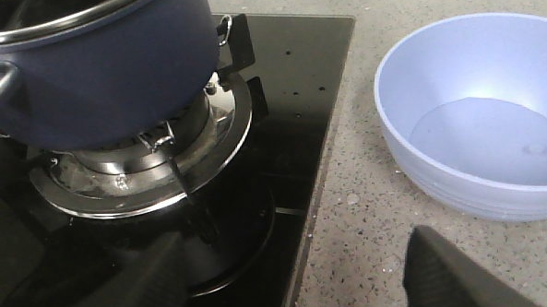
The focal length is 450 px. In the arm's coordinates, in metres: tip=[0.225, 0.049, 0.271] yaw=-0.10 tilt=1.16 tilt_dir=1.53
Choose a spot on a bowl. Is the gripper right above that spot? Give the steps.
Bowl: pixel (482, 93)
Going straight down, the gripper lands: below the image
Offset right in the image ≈ 0.119 m
Offset up in the image ≈ 0.194 m
Image right, in the arm's axes = (cos(yaw), sin(yaw)) = (cos(-0.10), sin(-0.10)) = (0.995, -0.100)
Image up, in the arm's axes = (-sin(yaw), cos(yaw)) = (0.100, 0.995)
Move = offset right × image right + offset up × image up = 0.119 × (0.995, -0.100) + 0.194 × (0.100, 0.995) = (0.138, 0.181) m
New position = tip + move = (0.225, 0.049) + (0.138, 0.181) = (0.363, 0.230) m
Distance to move = √(0.138² + 0.181²) = 0.228 m
Lined up (within 0.02 m)? 0.228 ≥ 0.02, so no
